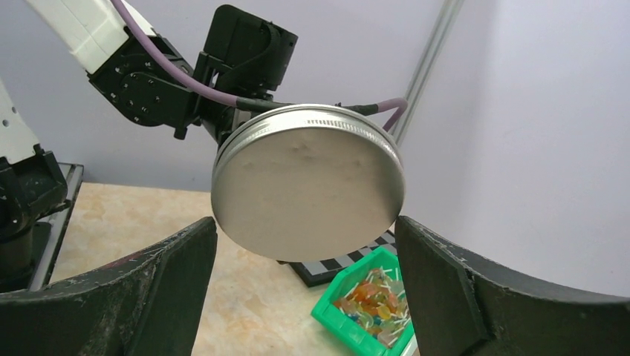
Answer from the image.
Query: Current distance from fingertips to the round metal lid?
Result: 0.029 m.
